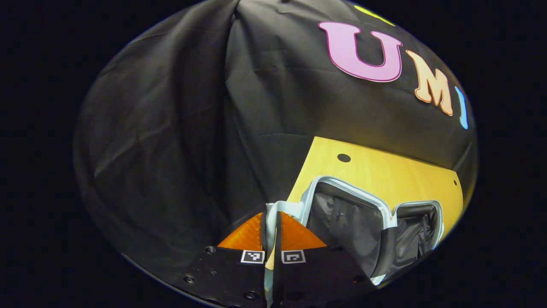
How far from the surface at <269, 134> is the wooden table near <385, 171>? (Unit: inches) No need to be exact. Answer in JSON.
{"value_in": 22}
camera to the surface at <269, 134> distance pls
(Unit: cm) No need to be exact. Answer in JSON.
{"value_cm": 66}
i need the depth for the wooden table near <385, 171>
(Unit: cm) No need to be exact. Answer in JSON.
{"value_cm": 39}
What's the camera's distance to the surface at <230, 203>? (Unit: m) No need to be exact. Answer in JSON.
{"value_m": 0.72}
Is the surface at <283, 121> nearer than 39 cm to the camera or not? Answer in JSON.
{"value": false}
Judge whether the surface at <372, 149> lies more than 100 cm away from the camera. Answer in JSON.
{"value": false}
